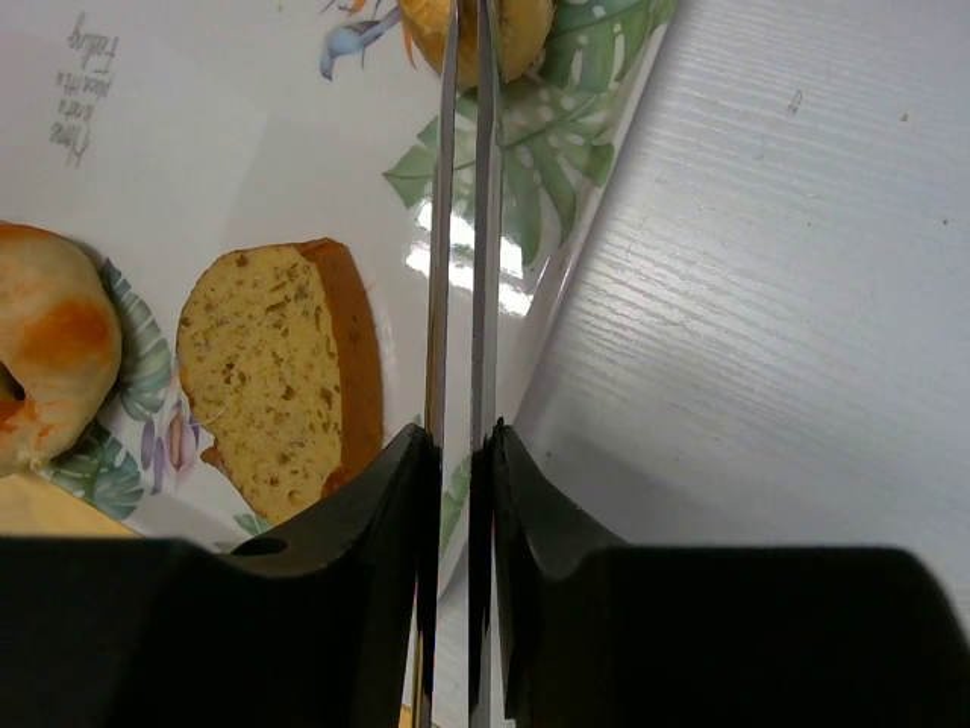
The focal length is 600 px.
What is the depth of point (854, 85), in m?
0.185
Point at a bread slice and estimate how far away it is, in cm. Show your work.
Location: (278, 340)
Edges: (188, 399), (380, 367)
Size in the image = sqrt((380 - 188)^2 + (399 - 367)^2) = 195 px
Physical size ≈ 7.1 cm
Distance from the camera = focal length * physical size / size in the image = 600 * 7.1 / 195 = 21.8 cm
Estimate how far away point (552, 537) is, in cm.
8.1
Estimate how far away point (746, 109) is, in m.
0.193
